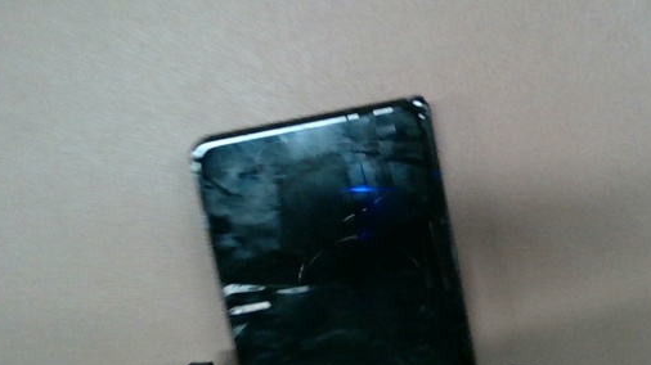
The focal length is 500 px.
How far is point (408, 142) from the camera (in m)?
0.149
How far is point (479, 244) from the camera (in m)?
0.162
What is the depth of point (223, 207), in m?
0.147
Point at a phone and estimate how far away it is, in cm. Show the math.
Pixel: (345, 311)
Edges: (233, 341), (462, 298)
Size in pixels = sqrt((462 - 233)^2 + (341 - 298)^2) = 233 px
Real size: about 7.1 cm
Depth = focal length * real size / size in pixels = 500 * 7.1 / 233 = 15.2 cm
